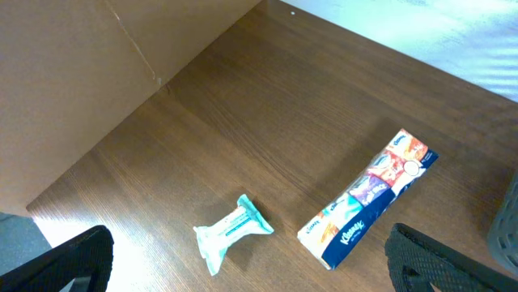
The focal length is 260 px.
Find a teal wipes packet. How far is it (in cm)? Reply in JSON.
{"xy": [233, 231], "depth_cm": 43.1}
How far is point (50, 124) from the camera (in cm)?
49.9
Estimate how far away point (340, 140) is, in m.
0.534
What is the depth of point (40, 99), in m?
0.463
